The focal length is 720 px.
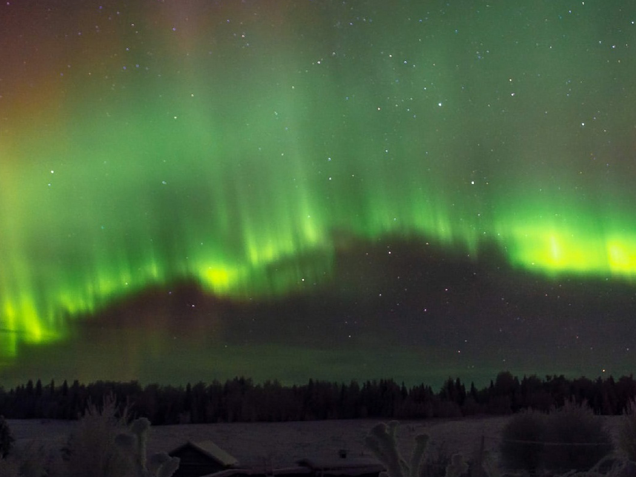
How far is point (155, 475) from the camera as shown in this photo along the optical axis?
4.04 m

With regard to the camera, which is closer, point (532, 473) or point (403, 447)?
point (532, 473)

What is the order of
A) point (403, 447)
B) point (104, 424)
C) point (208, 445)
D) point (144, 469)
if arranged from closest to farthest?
point (144, 469) < point (104, 424) < point (208, 445) < point (403, 447)

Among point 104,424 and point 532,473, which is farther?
point 532,473

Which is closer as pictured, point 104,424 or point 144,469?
point 144,469

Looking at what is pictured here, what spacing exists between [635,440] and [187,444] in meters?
28.5

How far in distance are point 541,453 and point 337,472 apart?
1679 centimetres

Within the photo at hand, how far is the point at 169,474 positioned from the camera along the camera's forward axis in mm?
3769

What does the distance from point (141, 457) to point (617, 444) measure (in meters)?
54.5

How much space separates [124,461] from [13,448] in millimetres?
29821

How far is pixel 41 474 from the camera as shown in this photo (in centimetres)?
6494

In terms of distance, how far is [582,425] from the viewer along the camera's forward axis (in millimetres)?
51845

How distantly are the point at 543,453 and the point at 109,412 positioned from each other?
3139 centimetres

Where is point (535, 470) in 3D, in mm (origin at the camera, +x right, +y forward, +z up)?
(16192, 53363, -17285)

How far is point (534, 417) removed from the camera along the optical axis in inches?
2189

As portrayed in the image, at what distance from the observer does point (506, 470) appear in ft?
185

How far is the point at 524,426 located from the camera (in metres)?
55.8

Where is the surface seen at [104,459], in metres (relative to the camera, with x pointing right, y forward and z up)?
(-11.14, 37.09, -11.51)

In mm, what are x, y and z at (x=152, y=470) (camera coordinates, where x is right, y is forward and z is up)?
(-971, 4182, -1362)

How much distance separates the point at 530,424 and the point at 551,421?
2.91 metres

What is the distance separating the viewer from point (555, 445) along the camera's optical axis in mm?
51044

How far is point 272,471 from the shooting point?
4338cm

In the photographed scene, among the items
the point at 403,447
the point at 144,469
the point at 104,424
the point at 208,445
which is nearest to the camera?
the point at 144,469
